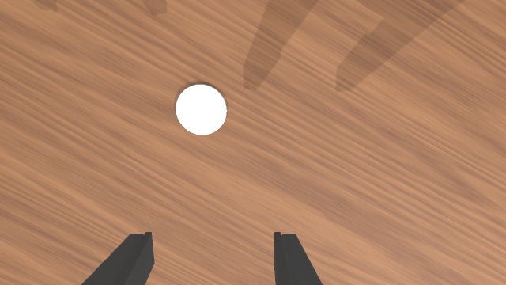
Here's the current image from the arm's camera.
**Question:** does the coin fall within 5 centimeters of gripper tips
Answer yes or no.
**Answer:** No.

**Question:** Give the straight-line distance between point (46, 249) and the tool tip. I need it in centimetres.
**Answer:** 14.8 centimeters.

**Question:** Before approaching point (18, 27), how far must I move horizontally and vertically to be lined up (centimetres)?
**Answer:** 10.3 centimeters left; 6.6 centimeters up.

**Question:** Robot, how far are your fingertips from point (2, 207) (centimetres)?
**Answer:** 15.7 centimeters.

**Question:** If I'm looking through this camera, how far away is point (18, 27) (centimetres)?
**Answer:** 17.8 centimeters.

